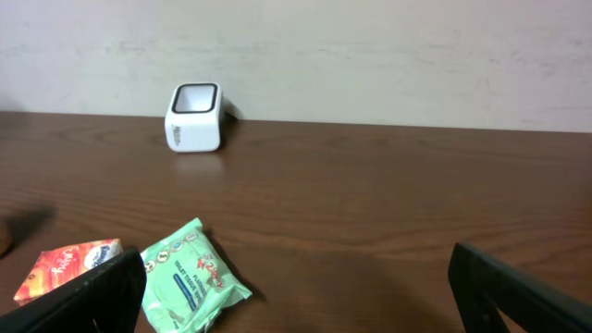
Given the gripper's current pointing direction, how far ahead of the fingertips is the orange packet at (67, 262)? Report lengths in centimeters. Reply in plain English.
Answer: Projected onto the approach axis, the distance from the fingertips to the orange packet at (67, 262) comes to 13.7 cm.
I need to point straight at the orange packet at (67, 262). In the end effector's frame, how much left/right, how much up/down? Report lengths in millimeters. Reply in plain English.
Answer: To center the orange packet at (67, 262) on the tool axis, the gripper moves 208 mm to the left and 122 mm down.
